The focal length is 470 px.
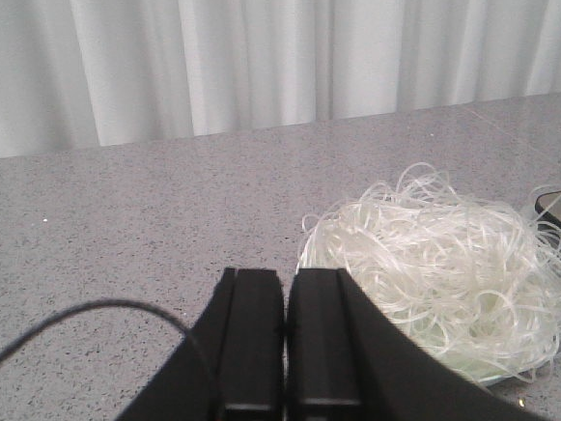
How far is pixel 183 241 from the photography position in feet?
1.459

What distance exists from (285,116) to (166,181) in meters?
0.220

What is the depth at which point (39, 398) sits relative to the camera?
30.8 cm

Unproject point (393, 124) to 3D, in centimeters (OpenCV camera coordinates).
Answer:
(16.2, -12.4, 67.7)

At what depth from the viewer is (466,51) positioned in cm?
69.7

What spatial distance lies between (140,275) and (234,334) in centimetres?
33.2

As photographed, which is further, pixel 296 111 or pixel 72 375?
pixel 296 111

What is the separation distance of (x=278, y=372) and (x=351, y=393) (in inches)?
0.51

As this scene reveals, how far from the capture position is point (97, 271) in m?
0.412

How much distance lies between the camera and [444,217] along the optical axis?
1.057 ft

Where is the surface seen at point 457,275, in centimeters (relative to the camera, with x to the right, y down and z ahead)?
(10.8, 4.0, 29.4)

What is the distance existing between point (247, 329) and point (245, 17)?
0.606 m

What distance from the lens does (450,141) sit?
619 mm

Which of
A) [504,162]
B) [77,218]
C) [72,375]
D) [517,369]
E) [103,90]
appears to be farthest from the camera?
[103,90]

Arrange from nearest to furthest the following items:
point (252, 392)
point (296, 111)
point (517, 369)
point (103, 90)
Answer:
point (252, 392), point (517, 369), point (103, 90), point (296, 111)

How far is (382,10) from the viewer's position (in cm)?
63.5

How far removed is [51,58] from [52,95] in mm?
48

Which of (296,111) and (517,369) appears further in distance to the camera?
(296,111)

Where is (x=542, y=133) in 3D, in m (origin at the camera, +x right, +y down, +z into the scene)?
(0.348, -0.102, 0.630)

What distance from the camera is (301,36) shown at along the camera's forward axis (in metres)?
0.630

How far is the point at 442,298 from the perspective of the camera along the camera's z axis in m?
0.293

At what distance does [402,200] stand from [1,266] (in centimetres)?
34.5

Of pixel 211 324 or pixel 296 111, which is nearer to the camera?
pixel 211 324
